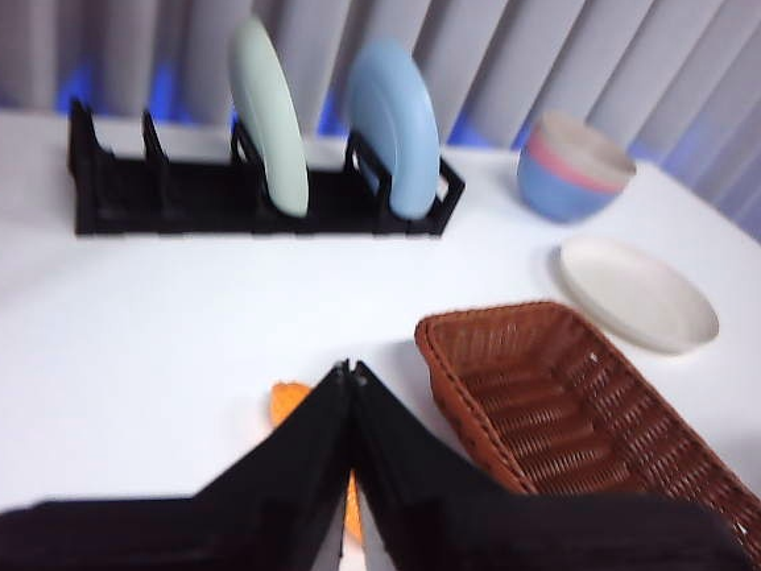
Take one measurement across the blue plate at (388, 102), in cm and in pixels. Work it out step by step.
Physical size: about 18.5 cm
Edge pixels: (368, 45), (424, 214)
Size in pixels = sqrt((424 - 368)^2 + (214 - 45)^2) = 178 px
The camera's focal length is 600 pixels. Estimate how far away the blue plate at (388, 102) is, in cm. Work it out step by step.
Distance from the camera = focal length * physical size / size in pixels = 600 * 18.5 / 178 = 62.4 cm
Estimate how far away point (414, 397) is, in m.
0.50
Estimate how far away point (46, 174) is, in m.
0.59
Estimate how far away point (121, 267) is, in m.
0.52
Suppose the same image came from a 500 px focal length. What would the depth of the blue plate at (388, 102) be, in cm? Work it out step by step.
Distance from the camera = focal length * physical size / size in pixels = 500 * 18.5 / 178 = 52.0 cm
